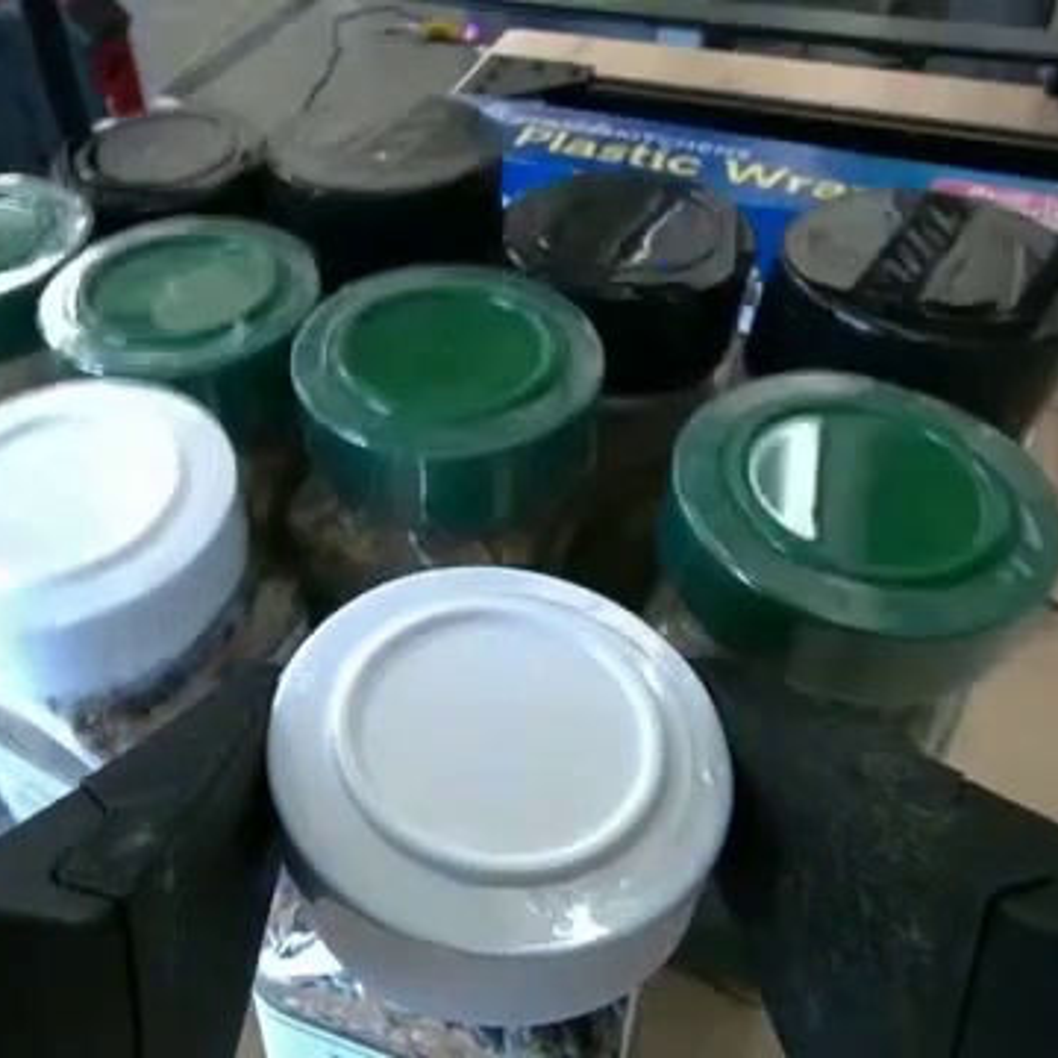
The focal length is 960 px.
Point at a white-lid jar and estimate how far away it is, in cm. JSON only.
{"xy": [495, 768], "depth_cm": 8.7}
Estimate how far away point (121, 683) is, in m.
0.12
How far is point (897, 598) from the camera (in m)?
0.10
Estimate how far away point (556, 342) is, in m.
0.14
